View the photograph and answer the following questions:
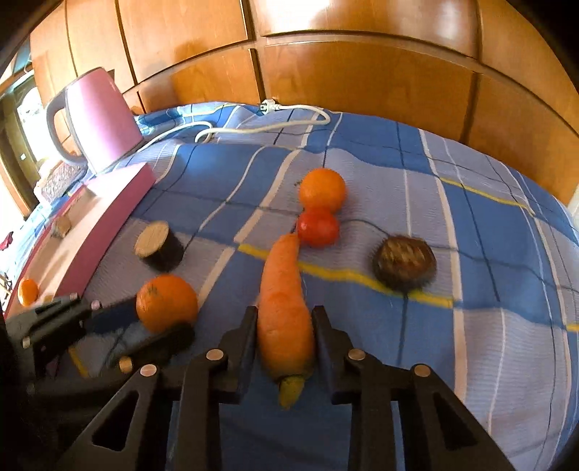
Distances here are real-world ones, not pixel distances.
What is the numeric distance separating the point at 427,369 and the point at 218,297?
0.412ft

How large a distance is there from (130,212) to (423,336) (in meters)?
0.298

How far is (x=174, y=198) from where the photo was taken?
0.723 feet

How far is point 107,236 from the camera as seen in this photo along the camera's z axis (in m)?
0.177

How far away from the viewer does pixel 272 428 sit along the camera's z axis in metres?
0.085

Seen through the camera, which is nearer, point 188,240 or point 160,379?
point 160,379

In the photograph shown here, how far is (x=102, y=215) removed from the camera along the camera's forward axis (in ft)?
0.549

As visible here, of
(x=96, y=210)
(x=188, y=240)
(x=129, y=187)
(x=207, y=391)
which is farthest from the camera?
(x=96, y=210)

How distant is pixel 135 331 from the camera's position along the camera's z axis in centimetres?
12.5

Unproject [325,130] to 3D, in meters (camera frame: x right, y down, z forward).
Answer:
(0.054, -0.164, 0.265)

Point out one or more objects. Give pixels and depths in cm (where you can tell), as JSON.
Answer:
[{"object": "carrot", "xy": [284, 302], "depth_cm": 10.8}, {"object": "dark round fruit", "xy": [405, 262], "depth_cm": 12.0}, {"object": "pink-edged tray", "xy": [119, 214], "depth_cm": 19.3}, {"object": "red tomato", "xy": [318, 228], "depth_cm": 14.6}, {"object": "small orange", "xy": [28, 291]}, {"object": "pink kettle", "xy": [99, 120]}]

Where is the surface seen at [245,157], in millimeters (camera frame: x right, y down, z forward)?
(-47, -111, 240)

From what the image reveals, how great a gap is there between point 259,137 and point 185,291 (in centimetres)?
24.3

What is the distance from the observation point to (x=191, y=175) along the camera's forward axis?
0.792 ft

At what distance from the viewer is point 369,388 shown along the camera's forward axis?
5.9cm

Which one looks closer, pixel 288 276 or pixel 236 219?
pixel 288 276

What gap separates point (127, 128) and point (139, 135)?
40 millimetres

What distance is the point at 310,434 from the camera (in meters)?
0.081
